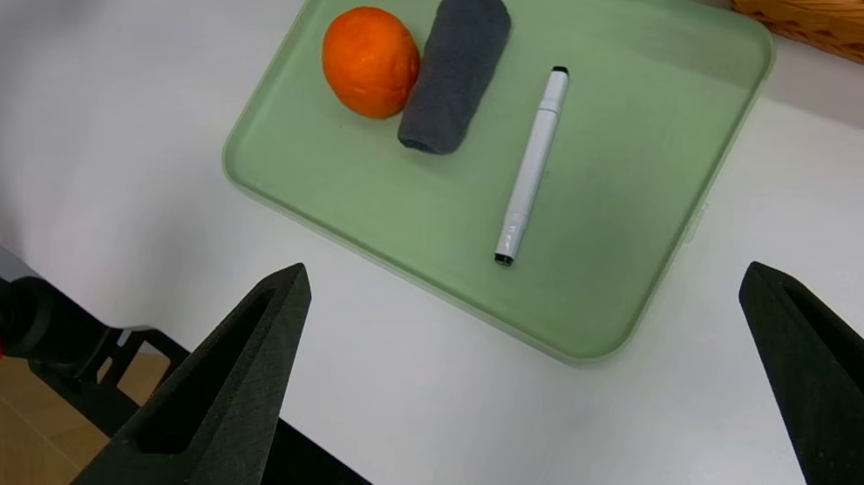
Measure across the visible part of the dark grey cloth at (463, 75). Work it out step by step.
Physical span ~ 5.2 cm
Edges: (421, 61), (488, 84)
Span in the image = sqrt((488 - 421)**2 + (84 - 61)**2) = 71 px
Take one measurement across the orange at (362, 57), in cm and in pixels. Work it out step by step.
Physical span ~ 7.0 cm
Edges: (324, 40), (414, 81)
Span in the image = sqrt((414 - 324)**2 + (81 - 40)**2) = 99 px
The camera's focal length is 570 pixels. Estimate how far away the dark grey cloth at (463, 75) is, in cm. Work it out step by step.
Distance from the camera = focal length * physical span / span in the image = 570 * 5.2 / 71 = 41.7 cm
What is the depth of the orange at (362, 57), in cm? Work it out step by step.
Distance from the camera = focal length * physical span / span in the image = 570 * 7.0 / 99 = 40.3 cm
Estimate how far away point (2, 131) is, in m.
0.59
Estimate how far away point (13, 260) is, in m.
0.58
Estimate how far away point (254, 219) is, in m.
0.48
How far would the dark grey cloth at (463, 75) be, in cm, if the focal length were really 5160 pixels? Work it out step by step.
Distance from the camera = focal length * physical span / span in the image = 5160 * 5.2 / 71 = 377.9 cm
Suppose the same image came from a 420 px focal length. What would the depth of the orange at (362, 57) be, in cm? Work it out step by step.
Distance from the camera = focal length * physical span / span in the image = 420 * 7.0 / 99 = 29.7 cm
